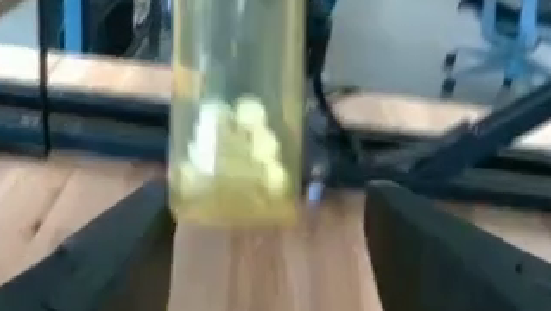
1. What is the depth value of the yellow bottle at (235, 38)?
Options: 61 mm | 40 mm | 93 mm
93 mm
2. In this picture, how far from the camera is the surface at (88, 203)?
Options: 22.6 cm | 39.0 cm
39.0 cm
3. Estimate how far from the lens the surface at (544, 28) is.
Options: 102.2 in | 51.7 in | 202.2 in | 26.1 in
102.2 in
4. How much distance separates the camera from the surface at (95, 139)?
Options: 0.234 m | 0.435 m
0.435 m
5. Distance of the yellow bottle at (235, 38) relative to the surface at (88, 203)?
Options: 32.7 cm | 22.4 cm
32.7 cm
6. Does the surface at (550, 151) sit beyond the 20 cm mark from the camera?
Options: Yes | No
Yes
